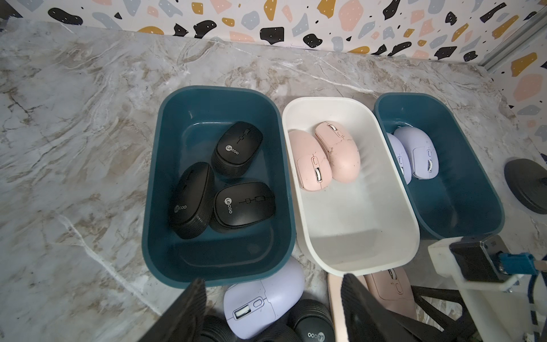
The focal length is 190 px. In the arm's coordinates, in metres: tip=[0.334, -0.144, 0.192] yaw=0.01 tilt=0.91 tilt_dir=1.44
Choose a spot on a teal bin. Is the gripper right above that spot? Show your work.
Teal bin: at (244, 255)
Going straight down, the gripper lands at: (250, 279)
Error right in the picture ≈ -0.003 m
Error up in the picture ≈ 0.024 m
Picture right, in the arm's axes = (cos(yaw), sin(yaw)) = (cos(0.01), sin(0.01)) = (1.000, 0.010)
Picture up, in the arm's axes = (-sin(yaw), cos(yaw)) = (-0.010, 1.000)
Move = error right × picture right + error up × picture up = -0.003 × (1.000, 0.010) + 0.024 × (-0.010, 1.000) = (-0.003, 0.024) m
New position = tip + move = (0.334, -0.144) + (-0.003, 0.024) = (0.331, -0.120) m
Distance to move = √((-0.003)² + 0.024²) = 0.024 m
Lined up (within 0.02 m)? 0.024 ≥ 0.02, so no
